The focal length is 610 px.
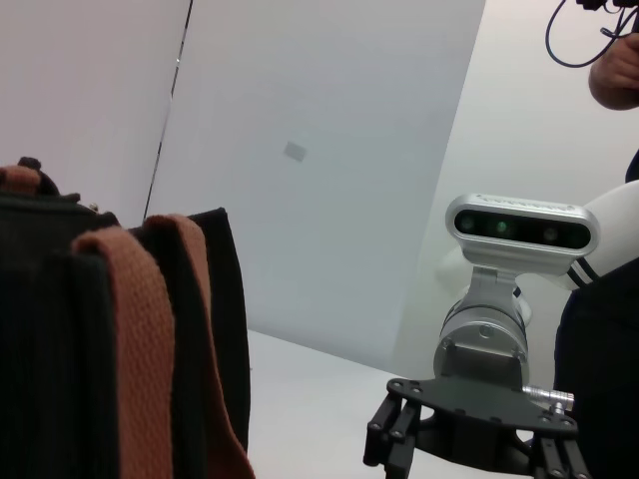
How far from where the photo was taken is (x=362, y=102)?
32.74 inches

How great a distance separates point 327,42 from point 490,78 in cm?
93.1

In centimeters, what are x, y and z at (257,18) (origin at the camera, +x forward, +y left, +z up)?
(84.2, 7.7, 30.8)

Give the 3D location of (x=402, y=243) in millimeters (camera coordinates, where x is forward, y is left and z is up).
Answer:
(843, -125, -2)

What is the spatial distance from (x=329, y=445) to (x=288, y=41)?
1.785 ft

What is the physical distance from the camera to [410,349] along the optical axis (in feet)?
4.701

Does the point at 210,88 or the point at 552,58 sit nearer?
the point at 210,88

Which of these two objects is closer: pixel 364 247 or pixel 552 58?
pixel 364 247

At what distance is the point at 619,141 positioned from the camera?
1597mm

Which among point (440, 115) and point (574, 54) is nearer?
point (440, 115)

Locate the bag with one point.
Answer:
(61, 349)

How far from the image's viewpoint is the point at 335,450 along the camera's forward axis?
555 mm

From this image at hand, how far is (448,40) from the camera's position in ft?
2.642

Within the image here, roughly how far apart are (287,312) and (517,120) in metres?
1.043

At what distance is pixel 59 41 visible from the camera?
0.636 meters

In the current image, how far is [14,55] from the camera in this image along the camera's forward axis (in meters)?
0.584

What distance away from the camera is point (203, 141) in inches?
34.52

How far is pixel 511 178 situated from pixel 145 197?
3.549 feet
